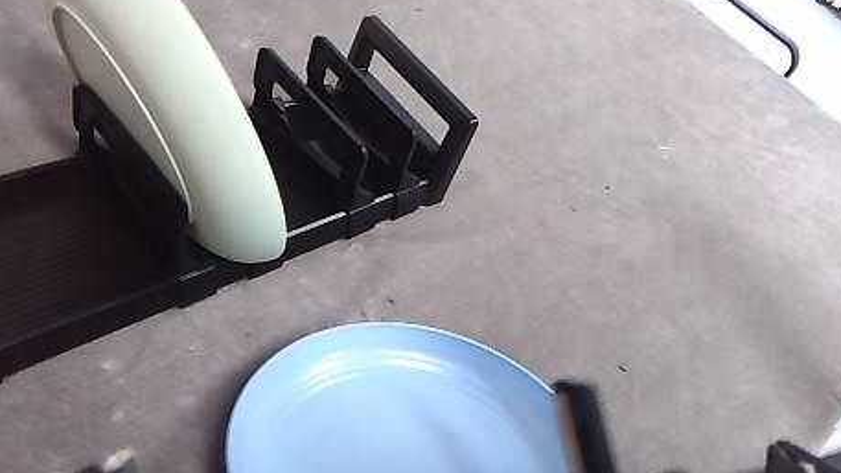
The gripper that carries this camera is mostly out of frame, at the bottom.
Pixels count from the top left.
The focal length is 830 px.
how far forward must the claw go to be level with the blue plate at column 392, row 446
No need to be exact. 30 centimeters
Is the separation between the black rack at column 21, row 265 and the tool tip below 31 centimeters? (Y/N) N
Exercise: find the lateral displacement from the fingertips to the blue plate at column 392, row 446. No need to be exact. 4 centimeters to the left
